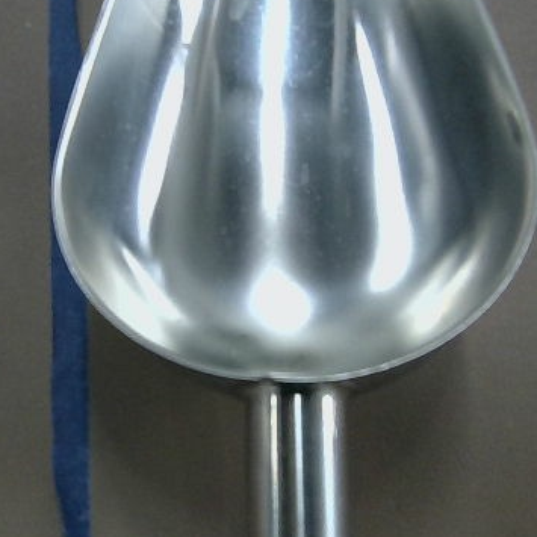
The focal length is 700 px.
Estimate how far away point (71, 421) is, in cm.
18.2
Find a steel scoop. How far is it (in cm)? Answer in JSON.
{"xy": [297, 177], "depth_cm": 17.2}
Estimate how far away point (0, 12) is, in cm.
20.4
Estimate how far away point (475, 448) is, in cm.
17.5
